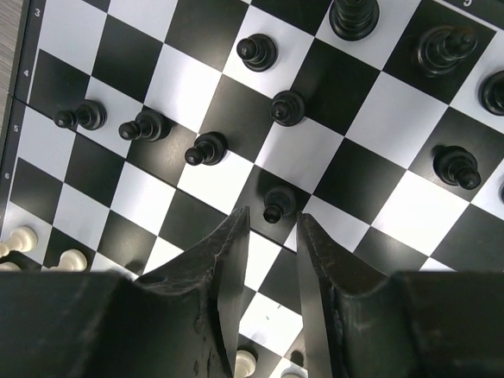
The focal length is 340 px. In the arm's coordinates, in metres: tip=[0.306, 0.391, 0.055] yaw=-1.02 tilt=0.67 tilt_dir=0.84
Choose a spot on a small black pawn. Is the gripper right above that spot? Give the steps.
Small black pawn: at (91, 114)
Where the gripper would land: (271, 219)
Gap right in the picture: about -0.093 m
Gap up in the picture: about 0.044 m
Picture right, in the arm's axes = (cos(yaw), sin(yaw)) = (cos(-1.02), sin(-1.02)) = (0.523, -0.852)
Picture up, in the arm's axes = (-sin(yaw), cos(yaw)) = (0.852, 0.523)
Move = gap right * picture right + gap up * picture up = -0.093 * (0.523, -0.852) + 0.044 * (0.852, 0.523) = (-0.011, 0.102) m
Goal = tip + move = (0.306, 0.391) + (-0.011, 0.102) = (0.295, 0.493) m
Distance to move = sqrt((-0.011)^2 + 0.102^2) = 0.103 m
Lined up (within 0.02 m)? 0.103 >= 0.02, so no
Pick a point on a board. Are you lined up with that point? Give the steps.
Board: at (131, 40)
Where the gripper would land: (271, 219)
Gap right in the picture: about -0.071 m
Gap up in the picture: about 0.078 m
Picture right, in the arm's axes = (cos(yaw), sin(yaw)) = (cos(-1.02), sin(-1.02)) = (0.523, -0.852)
Picture up, in the arm's axes = (-sin(yaw), cos(yaw)) = (0.852, 0.523)
Move = gap right * picture right + gap up * picture up = -0.071 * (0.523, -0.852) + 0.078 * (0.852, 0.523) = (0.029, 0.101) m
Goal = tip + move = (0.306, 0.391) + (0.029, 0.101) = (0.335, 0.492) m
Distance to move = sqrt(0.029^2 + 0.101^2) = 0.105 m
Lined up (within 0.02 m)? 0.105 >= 0.02, so no
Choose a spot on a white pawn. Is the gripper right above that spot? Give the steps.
White pawn: at (22, 239)
Where the gripper would land: (271, 219)
Gap right in the picture: about -0.155 m
Gap up in the picture: about -0.031 m
Picture right, in the arm's axes = (cos(yaw), sin(yaw)) = (cos(-1.02), sin(-1.02)) = (0.523, -0.852)
Picture up, in the arm's axes = (-sin(yaw), cos(yaw)) = (0.852, 0.523)
Move = gap right * picture right + gap up * picture up = -0.155 * (0.523, -0.852) + (-0.031) * (0.852, 0.523) = (-0.107, 0.116) m
Goal = tip + move = (0.306, 0.391) + (-0.107, 0.116) = (0.199, 0.507) m
Distance to move = sqrt((-0.107)^2 + 0.116^2) = 0.158 m
Lined up (within 0.02 m)? 0.158 >= 0.02, so no
